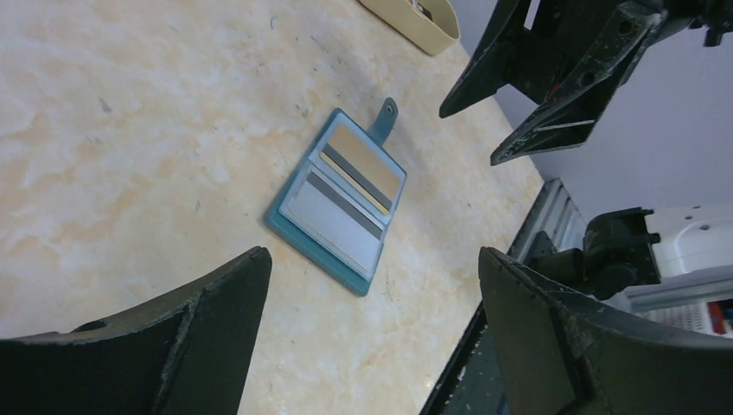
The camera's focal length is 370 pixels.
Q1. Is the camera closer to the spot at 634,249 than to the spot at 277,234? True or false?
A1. false

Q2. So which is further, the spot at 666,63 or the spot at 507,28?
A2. the spot at 666,63

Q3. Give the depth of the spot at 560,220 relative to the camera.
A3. 673 mm

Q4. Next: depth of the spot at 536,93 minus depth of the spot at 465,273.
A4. -113 mm

